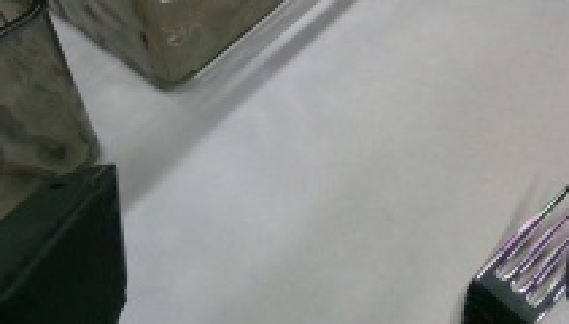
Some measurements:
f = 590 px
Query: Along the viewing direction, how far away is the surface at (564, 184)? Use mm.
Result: Its depth is about 219 mm.
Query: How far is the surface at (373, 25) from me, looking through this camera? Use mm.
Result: Roughly 264 mm from the viewpoint.
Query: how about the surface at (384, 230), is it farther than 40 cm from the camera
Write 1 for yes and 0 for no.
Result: 0
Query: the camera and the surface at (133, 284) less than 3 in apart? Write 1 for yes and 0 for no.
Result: 0
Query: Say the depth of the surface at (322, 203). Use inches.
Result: Maybe 8.5 in.
